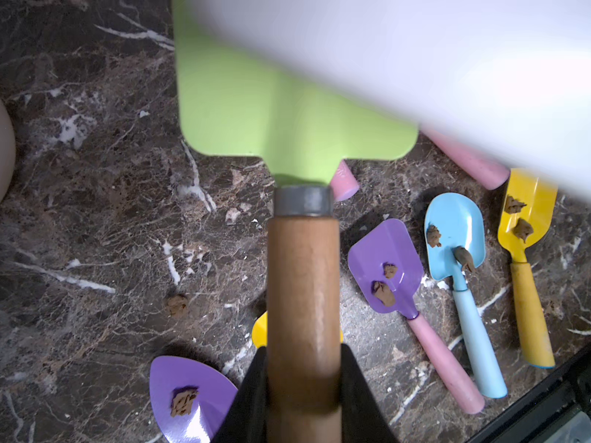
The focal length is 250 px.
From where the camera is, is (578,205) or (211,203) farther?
(578,205)

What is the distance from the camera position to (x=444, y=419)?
0.919 ft

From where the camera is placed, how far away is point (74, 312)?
0.743ft

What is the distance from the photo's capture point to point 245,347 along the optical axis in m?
0.249

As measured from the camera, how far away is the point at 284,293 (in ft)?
0.230

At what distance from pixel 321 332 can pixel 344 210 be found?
0.203 m

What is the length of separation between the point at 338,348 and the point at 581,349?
1.406 feet

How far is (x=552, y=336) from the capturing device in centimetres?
30.1

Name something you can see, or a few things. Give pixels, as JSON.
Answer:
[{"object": "green trowel", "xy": [256, 114]}]

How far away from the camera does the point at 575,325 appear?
0.305 metres

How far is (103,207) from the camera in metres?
0.229

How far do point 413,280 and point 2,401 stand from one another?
1.273 feet

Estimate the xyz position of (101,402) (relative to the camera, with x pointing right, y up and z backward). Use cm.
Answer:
(-17.5, -15.4, -23.0)

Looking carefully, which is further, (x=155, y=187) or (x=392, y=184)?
(x=392, y=184)

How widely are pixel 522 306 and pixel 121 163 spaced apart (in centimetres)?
43.7

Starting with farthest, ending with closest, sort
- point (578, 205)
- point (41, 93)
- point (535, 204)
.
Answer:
point (578, 205) → point (535, 204) → point (41, 93)

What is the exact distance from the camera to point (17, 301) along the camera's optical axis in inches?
8.65

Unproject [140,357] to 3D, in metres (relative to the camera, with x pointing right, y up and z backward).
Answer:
(-0.143, -0.118, -0.235)
